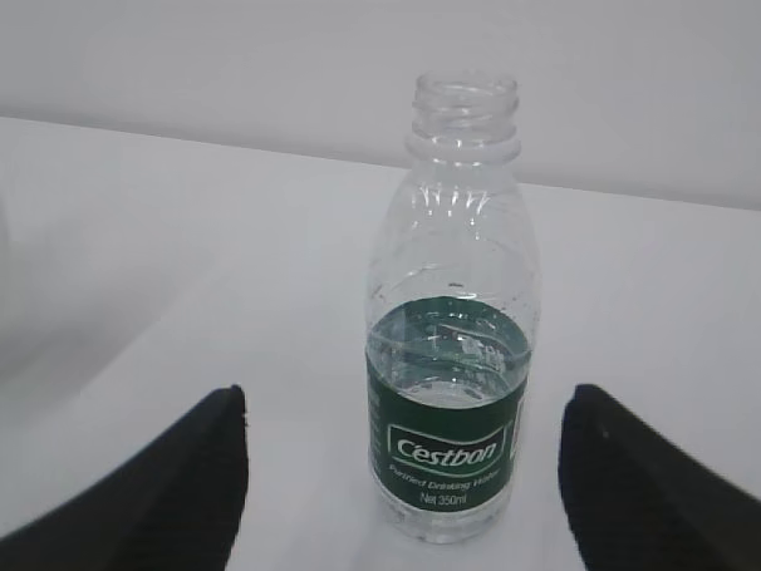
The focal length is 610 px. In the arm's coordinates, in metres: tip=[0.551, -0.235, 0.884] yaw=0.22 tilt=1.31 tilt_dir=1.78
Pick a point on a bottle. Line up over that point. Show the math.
Bottle: pixel (428, 414)
Going straight down, the gripper lands: below the picture
Error right in the picture ≈ 0.013 m
Error up in the picture ≈ 0.050 m
Picture right, in the arm's axes = (cos(yaw), sin(yaw)) = (cos(0.22), sin(0.22)) = (0.976, 0.218)
Picture up, in the arm's axes = (-sin(yaw), cos(yaw)) = (-0.218, 0.976)
Move = error right * picture right + error up * picture up = 0.013 * (0.976, 0.218) + 0.050 * (-0.218, 0.976) = (0.002, 0.052) m
Goal = tip + move = (0.551, -0.235) + (0.002, 0.052) = (0.553, -0.183) m
Length of the move = sqrt(0.002^2 + 0.052^2) = 0.052 m
Lined up before the move (within 0.02 m)? 0.052 >= 0.02, so no
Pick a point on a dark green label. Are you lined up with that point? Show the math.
Dark green label: pixel (442, 458)
Going straight down, the gripper lands: below the picture
Error right in the picture ≈ 0.019 m
Error up in the picture ≈ 0.047 m
Picture right, in the arm's axes = (cos(yaw), sin(yaw)) = (cos(0.22), sin(0.22)) = (0.976, 0.218)
Picture up, in the arm's axes = (-sin(yaw), cos(yaw)) = (-0.218, 0.976)
Move = error right * picture right + error up * picture up = 0.019 * (0.976, 0.218) + 0.047 * (-0.218, 0.976) = (0.008, 0.050) m
Goal = tip + move = (0.551, -0.235) + (0.008, 0.050) = (0.559, -0.185) m
Length of the move = sqrt(0.008^2 + 0.050^2) = 0.051 m
Lined up (within 0.02 m)? 0.051 >= 0.02, so no
